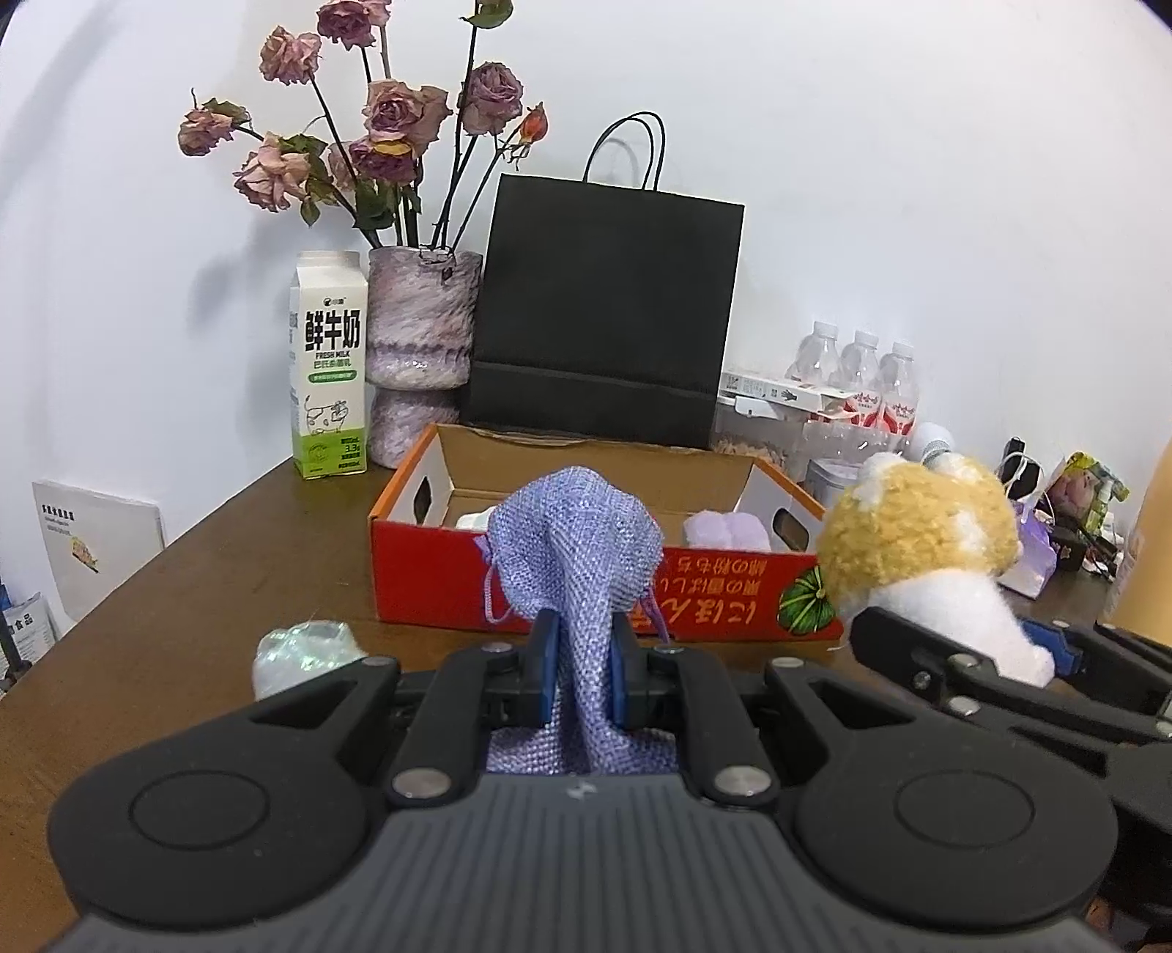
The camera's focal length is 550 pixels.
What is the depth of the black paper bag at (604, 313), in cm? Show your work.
Actual size ≈ 25.5 cm
Endpoints: (479, 297), (726, 329)
Size in pixels = sqrt((726 - 479)^2 + (329 - 297)^2) = 249 px
Distance = focal length * actual size / size in pixels = 550 * 25.5 / 249 = 56.3 cm
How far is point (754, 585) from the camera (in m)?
0.337
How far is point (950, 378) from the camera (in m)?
0.668
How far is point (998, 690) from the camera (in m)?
0.094
